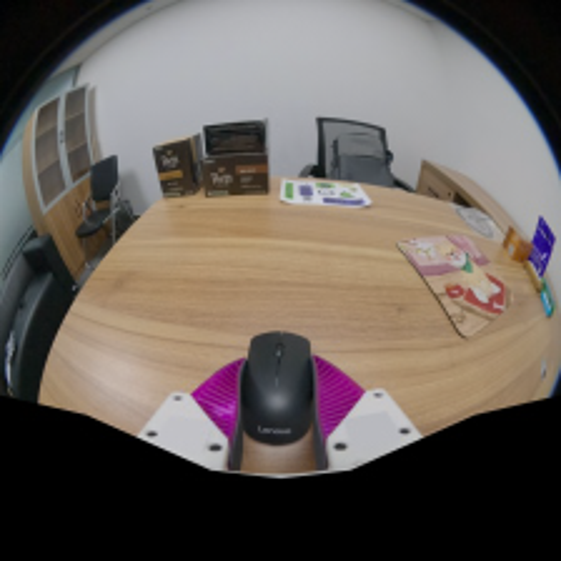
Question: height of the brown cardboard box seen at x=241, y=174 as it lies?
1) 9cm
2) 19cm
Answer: 1)

